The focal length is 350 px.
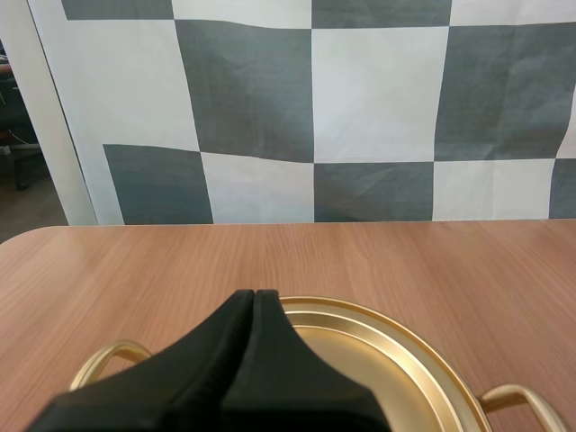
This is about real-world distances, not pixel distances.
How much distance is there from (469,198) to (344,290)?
242 mm

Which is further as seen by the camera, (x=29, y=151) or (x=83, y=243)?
(x=29, y=151)

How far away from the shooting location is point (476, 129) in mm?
442

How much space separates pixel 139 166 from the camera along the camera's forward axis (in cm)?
51.5

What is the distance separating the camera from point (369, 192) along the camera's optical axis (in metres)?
0.468

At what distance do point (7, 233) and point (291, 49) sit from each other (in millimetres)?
2122

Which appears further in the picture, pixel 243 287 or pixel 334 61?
pixel 334 61

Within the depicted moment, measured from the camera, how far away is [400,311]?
0.320 metres

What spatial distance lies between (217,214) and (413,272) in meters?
0.296

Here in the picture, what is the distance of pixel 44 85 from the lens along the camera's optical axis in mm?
455

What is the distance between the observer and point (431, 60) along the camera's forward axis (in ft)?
1.360

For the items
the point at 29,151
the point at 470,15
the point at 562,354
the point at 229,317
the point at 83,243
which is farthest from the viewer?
the point at 29,151

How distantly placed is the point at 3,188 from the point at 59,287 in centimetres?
268.2

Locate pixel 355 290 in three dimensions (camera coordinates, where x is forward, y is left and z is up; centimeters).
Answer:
(34.8, -6.0, -7.5)

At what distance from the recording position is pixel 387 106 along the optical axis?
434mm

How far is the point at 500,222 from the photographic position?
1.500 ft

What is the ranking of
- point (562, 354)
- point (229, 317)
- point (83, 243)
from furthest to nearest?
point (83, 243), point (562, 354), point (229, 317)

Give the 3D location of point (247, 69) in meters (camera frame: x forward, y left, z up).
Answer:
(0.421, 0.057, 0.176)

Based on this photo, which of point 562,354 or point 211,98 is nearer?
point 562,354

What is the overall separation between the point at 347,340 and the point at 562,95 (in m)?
0.421

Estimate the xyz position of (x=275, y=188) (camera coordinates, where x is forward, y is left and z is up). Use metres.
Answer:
(0.481, 0.025, 0.036)

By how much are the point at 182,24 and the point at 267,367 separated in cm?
43.9

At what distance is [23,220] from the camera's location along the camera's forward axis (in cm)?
198.7
